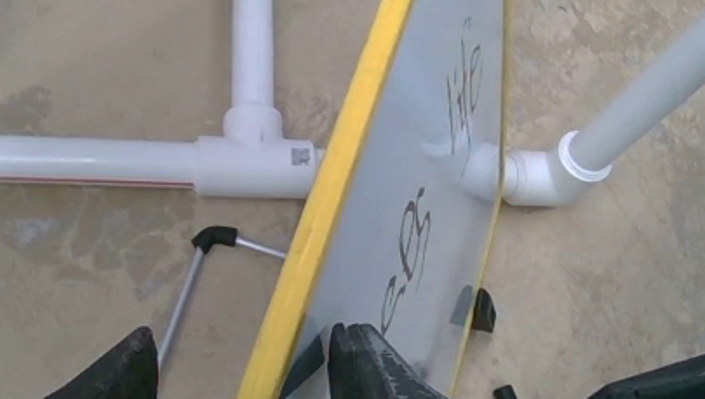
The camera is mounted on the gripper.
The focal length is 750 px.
| distance to point column 105, row 84 minus distance to point column 486, row 166 | 11.0 cm |
| point column 486, row 166 to point column 23, row 189 dist | 25.0 cm |
| camera-to-point column 402, row 307 distance | 21.8 cm |
